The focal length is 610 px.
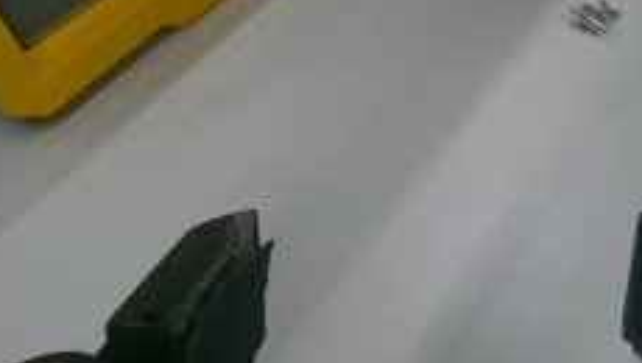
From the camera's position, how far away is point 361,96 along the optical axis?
24.6cm

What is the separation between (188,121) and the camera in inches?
9.72

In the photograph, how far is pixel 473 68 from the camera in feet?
0.815

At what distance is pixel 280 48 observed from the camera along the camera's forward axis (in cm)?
26.4

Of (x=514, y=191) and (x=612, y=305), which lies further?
(x=514, y=191)

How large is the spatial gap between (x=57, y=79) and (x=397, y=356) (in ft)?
0.519

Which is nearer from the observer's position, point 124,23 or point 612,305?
point 612,305

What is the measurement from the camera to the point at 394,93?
0.803ft

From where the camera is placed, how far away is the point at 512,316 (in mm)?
187

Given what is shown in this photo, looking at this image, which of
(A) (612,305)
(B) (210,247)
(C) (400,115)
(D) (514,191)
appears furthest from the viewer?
(C) (400,115)

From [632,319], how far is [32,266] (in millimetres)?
193

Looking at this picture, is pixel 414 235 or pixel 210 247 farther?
pixel 414 235

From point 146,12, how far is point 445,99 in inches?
4.84

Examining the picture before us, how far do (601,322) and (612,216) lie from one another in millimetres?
41

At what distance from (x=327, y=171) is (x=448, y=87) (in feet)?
0.203

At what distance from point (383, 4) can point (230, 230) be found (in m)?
0.205

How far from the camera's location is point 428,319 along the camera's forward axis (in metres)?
0.190

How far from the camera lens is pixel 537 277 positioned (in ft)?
0.635

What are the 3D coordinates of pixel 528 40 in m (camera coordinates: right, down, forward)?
(0.089, -0.060, 0.254)

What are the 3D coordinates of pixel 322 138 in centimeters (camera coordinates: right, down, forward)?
(0.1, -1.6, 23.6)

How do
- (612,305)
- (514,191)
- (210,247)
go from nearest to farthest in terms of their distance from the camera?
(210,247) < (612,305) < (514,191)

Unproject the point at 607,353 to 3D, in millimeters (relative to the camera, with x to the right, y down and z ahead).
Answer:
(89, 53, 177)

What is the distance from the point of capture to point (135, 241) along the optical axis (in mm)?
218
